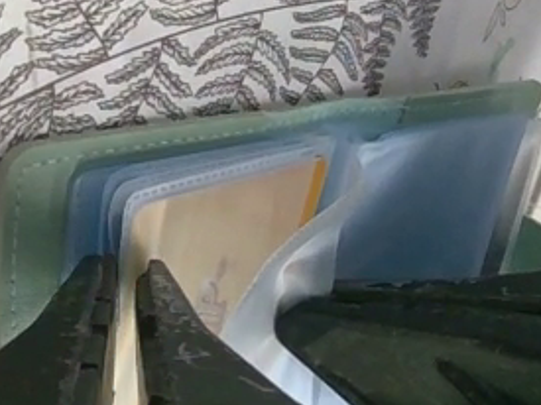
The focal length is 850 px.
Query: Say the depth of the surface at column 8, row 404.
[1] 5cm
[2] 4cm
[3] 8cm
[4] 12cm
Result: [3] 8cm
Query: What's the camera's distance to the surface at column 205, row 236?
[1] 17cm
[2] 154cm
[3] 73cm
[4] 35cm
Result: [1] 17cm
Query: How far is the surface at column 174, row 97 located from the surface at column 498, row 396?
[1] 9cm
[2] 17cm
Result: [1] 9cm
